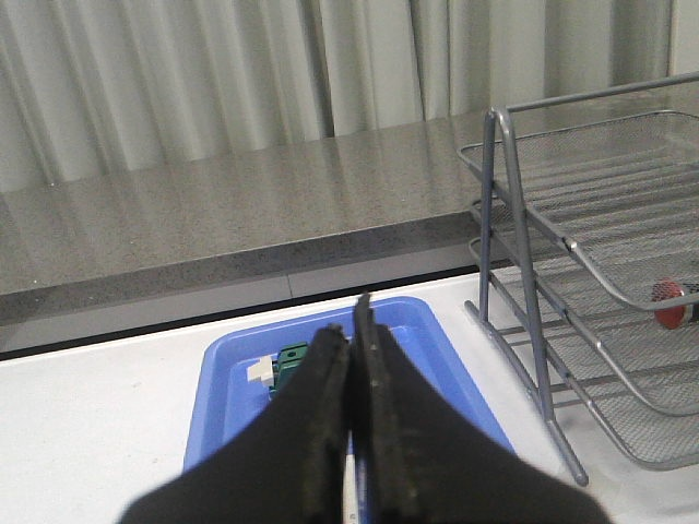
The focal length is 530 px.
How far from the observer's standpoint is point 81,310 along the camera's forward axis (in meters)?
0.706

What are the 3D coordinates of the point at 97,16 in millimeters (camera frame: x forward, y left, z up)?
(1089, 509, 446)

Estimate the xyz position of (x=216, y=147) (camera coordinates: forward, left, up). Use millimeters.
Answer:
(1240, 309, 208)

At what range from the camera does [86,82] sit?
116.0 centimetres

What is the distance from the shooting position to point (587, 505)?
0.061 m

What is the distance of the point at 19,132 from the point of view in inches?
46.52

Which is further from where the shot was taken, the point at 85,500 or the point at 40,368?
the point at 40,368

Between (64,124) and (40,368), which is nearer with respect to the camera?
(40,368)

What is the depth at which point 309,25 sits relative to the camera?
1156 millimetres

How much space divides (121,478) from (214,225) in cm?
39.6

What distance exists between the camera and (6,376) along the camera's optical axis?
684mm

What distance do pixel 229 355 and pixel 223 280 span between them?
0.418ft

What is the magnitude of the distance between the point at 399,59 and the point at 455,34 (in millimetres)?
139

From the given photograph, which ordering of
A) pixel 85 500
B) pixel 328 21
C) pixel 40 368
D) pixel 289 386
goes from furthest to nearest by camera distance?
pixel 328 21 > pixel 40 368 > pixel 85 500 > pixel 289 386

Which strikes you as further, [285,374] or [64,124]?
[64,124]

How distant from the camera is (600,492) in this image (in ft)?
1.325

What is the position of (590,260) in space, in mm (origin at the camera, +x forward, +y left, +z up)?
(354, -157, -15)

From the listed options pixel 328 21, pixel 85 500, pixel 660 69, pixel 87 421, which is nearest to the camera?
pixel 85 500

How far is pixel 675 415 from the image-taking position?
336mm

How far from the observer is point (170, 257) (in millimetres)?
713

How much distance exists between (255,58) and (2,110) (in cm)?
55.1

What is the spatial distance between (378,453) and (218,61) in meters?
1.206

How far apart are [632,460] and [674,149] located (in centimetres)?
37.4
